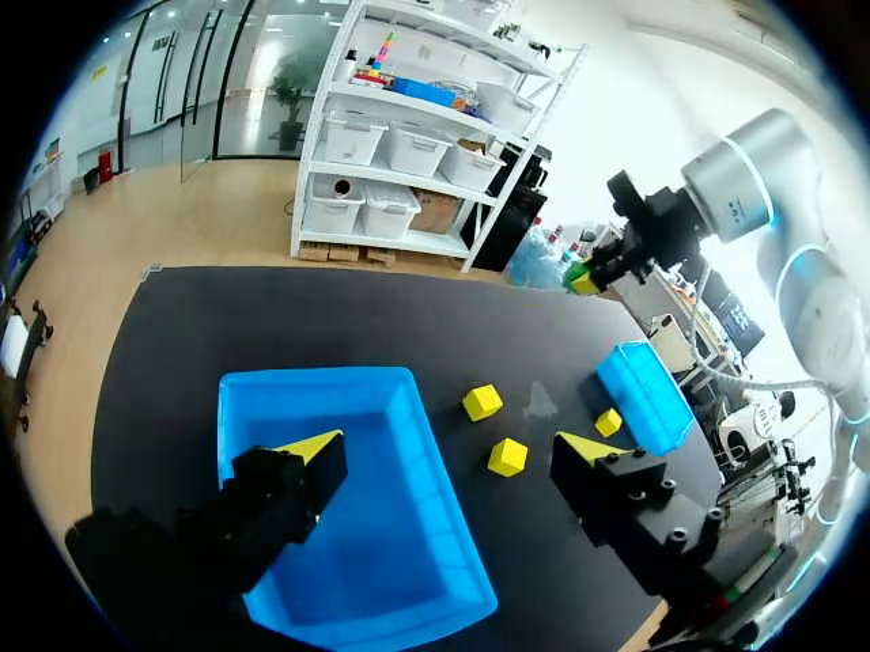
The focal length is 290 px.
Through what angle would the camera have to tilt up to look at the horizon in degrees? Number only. 43
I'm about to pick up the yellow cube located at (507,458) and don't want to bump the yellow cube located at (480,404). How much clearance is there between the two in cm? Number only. 3.6
